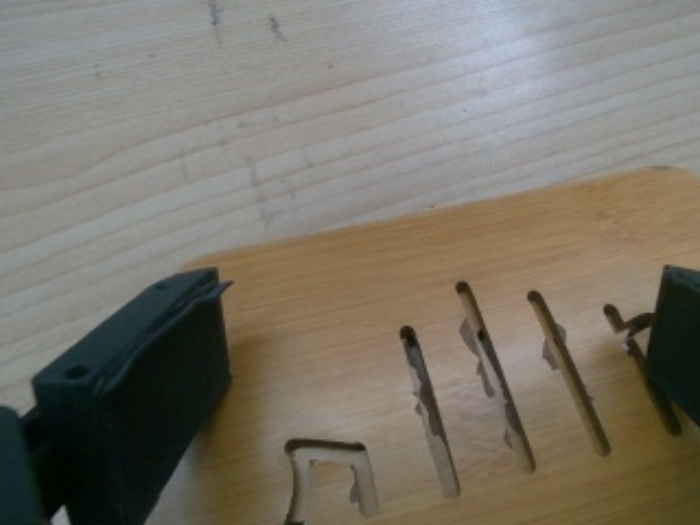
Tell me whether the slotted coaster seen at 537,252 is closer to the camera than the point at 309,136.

Yes

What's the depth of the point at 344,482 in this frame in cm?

8.9 cm

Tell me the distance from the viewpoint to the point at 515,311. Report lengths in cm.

10.4 cm

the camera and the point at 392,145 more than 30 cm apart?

No

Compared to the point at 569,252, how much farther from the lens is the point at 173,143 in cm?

3.9 cm

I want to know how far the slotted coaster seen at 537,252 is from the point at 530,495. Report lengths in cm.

5.4 cm

